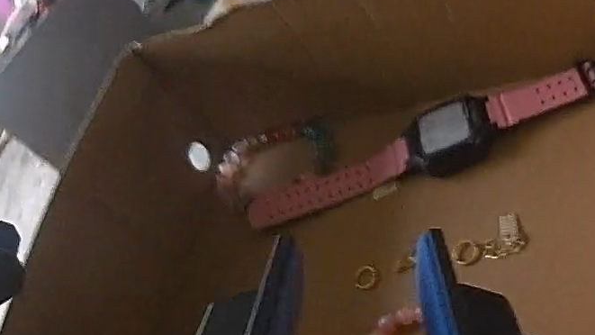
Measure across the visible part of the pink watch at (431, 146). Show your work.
Actual size ~ 3.7 cm
Opposite edges: (418, 116), (444, 176)
Apparent size = sqrt((444 - 418)**2 + (176 - 116)**2) = 65 px
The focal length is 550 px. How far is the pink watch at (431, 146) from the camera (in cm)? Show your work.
Depth = focal length * actual size / apparent size = 550 * 3.7 / 65 = 31.3 cm
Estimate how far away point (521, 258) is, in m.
0.24
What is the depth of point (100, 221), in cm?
29.7
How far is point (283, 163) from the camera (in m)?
0.36
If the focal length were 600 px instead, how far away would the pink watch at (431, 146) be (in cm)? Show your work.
Depth = focal length * actual size / apparent size = 600 * 3.7 / 65 = 34.2 cm
